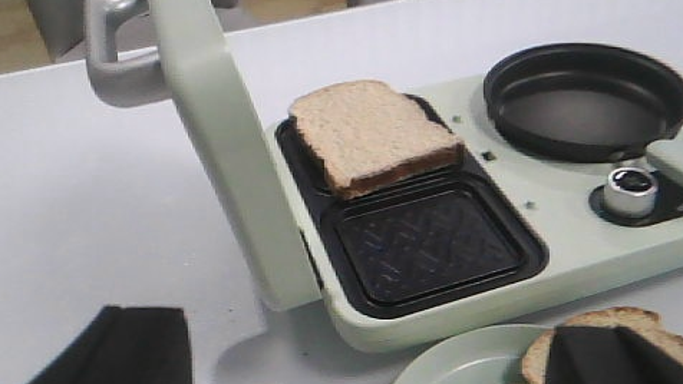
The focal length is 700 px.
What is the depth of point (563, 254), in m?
0.46
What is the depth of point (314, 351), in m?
0.48
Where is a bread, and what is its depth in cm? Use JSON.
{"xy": [369, 135], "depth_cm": 54.9}
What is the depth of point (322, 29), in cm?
88.0
